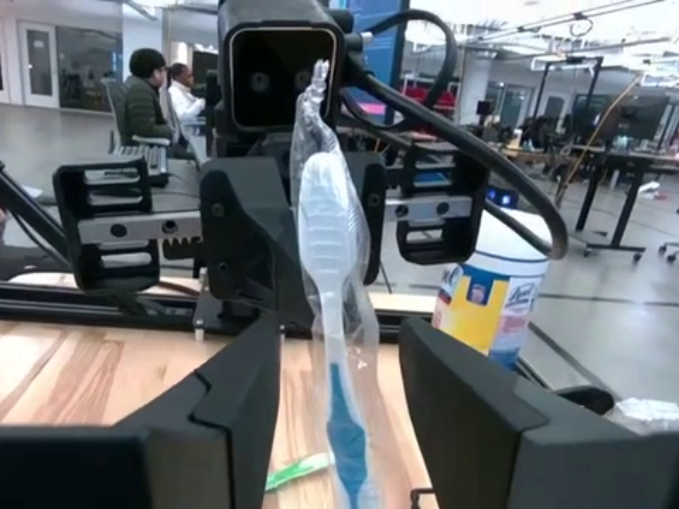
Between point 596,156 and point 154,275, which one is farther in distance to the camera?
point 596,156

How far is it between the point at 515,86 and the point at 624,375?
142.85 inches

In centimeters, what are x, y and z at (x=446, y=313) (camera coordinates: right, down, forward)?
(12.5, 7.0, 56.3)

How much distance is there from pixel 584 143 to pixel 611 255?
3.690 ft

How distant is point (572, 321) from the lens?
3103 millimetres

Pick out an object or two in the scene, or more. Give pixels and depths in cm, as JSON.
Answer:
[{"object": "toothbrush", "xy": [330, 269], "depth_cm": 11.0}]

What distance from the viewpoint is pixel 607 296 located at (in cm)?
361.1

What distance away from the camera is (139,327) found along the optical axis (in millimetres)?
591

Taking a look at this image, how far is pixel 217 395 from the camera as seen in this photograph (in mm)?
65

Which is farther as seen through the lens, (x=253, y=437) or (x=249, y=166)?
(x=249, y=166)

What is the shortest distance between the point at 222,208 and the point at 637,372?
117.05 inches

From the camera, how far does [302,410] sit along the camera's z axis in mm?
494

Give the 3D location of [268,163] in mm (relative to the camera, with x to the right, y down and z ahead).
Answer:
(-28, -35, 177)

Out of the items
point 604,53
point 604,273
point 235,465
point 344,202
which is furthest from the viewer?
point 604,53

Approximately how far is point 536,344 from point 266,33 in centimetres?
284.6

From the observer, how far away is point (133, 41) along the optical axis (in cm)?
454.4

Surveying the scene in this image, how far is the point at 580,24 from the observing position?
4.966m

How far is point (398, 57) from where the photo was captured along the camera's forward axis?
856mm
